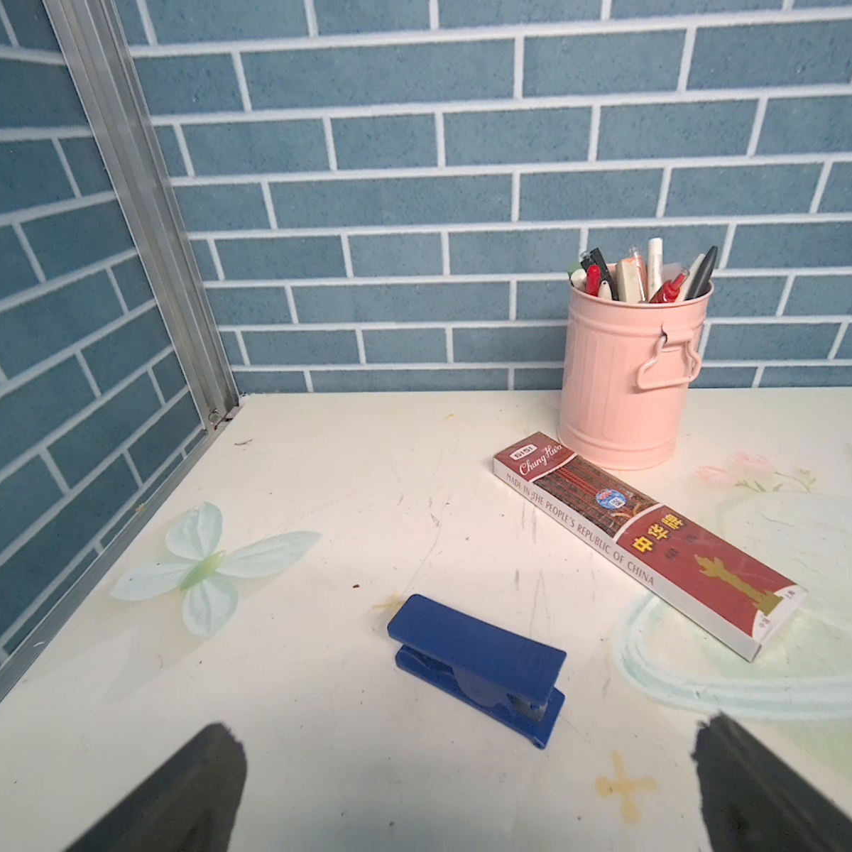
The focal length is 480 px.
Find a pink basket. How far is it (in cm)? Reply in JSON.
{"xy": [631, 368], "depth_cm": 31.2}
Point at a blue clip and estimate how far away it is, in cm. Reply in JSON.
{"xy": [498, 669], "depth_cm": 20.2}
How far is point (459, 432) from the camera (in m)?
0.404
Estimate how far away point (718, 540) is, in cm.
27.4
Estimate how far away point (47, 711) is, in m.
0.226
